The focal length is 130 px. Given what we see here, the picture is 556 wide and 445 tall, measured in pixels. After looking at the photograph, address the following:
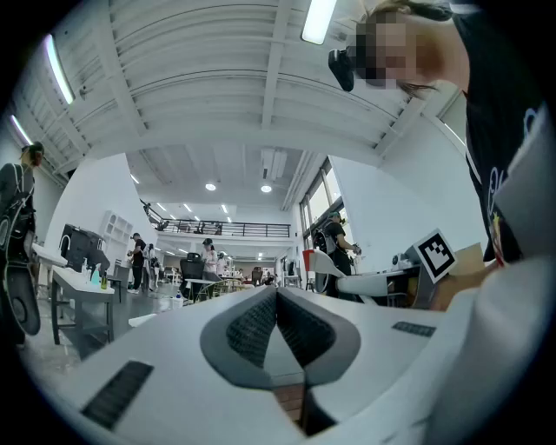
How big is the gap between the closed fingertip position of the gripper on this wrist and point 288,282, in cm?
555.8

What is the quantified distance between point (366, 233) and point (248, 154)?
515.5 centimetres

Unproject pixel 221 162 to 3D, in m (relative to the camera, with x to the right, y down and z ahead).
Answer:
(-2.440, -2.634, 5.473)

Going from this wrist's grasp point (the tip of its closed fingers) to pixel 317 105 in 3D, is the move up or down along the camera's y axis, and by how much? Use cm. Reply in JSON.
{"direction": "up", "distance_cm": 142.3}

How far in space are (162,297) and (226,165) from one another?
5595 mm

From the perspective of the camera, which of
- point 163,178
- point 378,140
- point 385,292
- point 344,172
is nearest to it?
point 385,292

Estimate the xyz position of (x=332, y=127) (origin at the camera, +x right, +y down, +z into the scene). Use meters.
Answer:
(0.781, -1.266, 1.492)

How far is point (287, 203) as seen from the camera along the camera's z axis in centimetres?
679.8

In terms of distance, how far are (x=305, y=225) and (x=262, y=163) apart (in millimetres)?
3281

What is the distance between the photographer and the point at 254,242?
6.27m

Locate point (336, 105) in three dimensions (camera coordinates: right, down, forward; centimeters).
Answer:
(75.0, -139.5, 120.9)

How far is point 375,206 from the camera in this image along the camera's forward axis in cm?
190.4

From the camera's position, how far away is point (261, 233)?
673.8 cm

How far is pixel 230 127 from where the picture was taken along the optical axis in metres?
1.36

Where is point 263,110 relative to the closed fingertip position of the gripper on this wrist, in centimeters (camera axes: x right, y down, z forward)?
(-13.7, -126.7, 109.9)

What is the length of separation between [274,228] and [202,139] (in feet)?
18.89

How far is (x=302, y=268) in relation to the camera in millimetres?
5259

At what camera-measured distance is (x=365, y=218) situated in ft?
7.02

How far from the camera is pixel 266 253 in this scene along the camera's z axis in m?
7.03

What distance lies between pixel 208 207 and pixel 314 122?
25.914 feet

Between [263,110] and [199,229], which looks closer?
[263,110]

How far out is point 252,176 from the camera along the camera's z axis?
20.550ft

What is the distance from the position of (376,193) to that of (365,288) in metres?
2.40

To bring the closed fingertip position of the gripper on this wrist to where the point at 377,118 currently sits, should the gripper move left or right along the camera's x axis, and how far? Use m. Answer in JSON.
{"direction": "right", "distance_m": 1.399}

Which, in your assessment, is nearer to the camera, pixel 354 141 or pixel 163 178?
pixel 354 141

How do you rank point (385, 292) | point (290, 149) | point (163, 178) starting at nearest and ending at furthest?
point (385, 292) < point (290, 149) < point (163, 178)

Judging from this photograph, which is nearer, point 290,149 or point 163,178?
point 290,149
